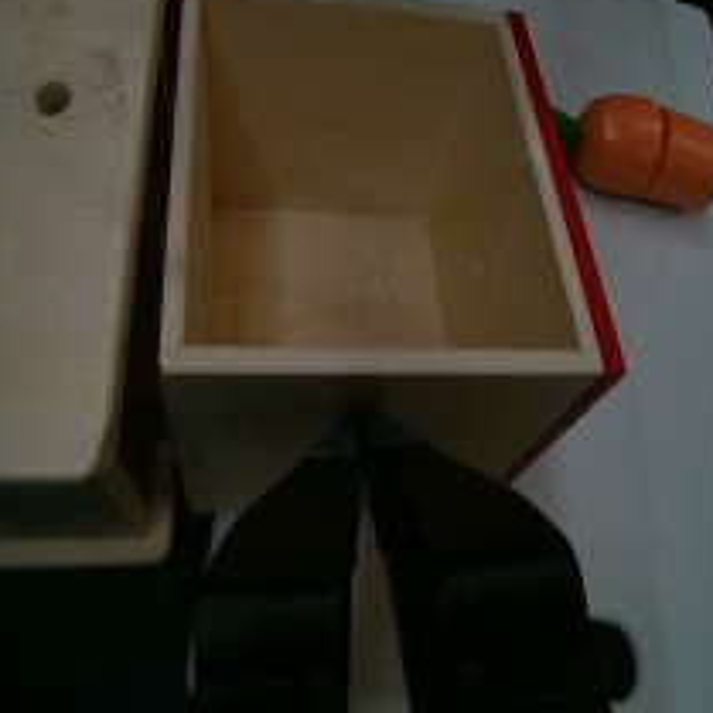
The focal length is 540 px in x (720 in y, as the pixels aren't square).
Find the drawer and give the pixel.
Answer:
(373, 220)

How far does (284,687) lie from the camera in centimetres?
7.0

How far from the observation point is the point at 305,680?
0.232ft

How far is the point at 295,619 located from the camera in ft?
0.232

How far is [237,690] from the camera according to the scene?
7.0 cm
